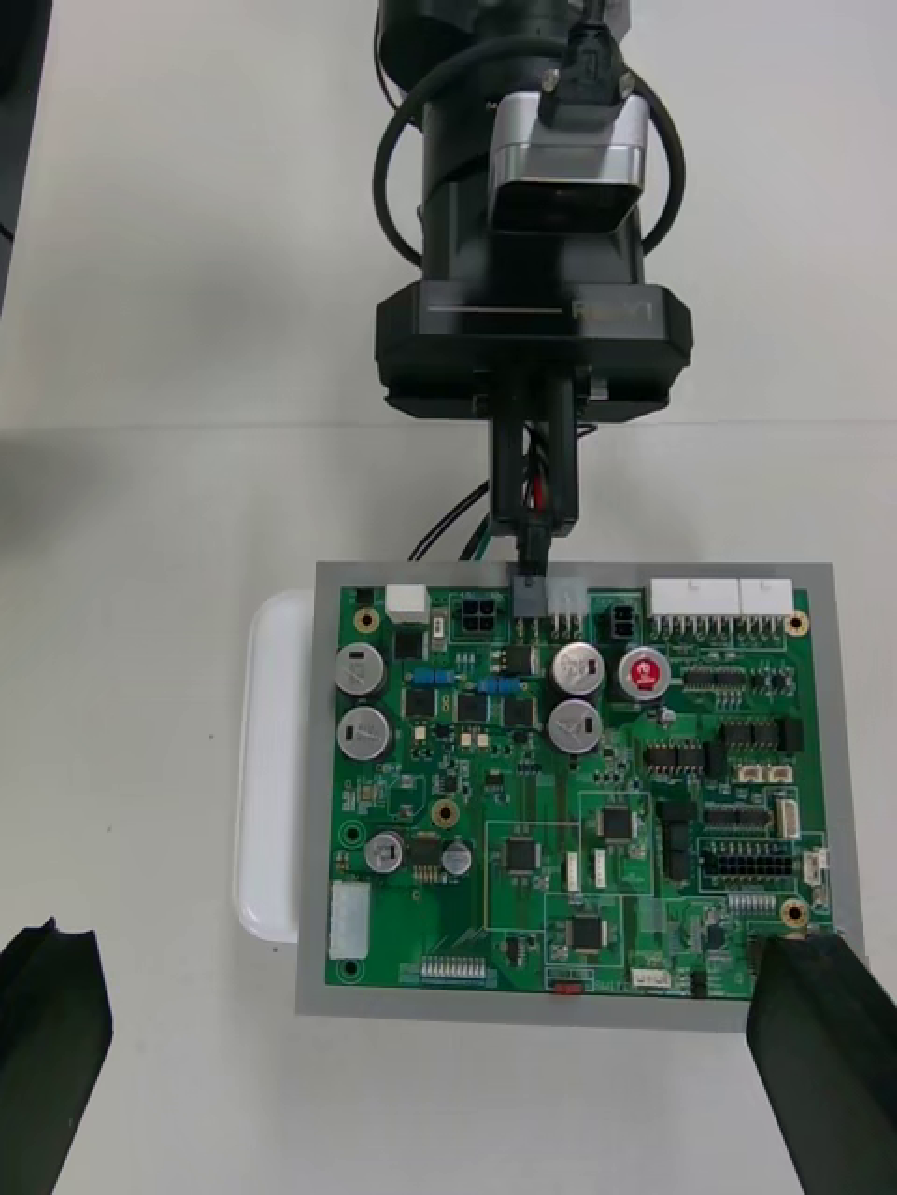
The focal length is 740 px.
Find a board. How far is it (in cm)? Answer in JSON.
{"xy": [677, 841], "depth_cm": 24.6}
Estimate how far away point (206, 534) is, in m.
0.445
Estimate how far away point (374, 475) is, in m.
0.446
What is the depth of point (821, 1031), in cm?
8.1
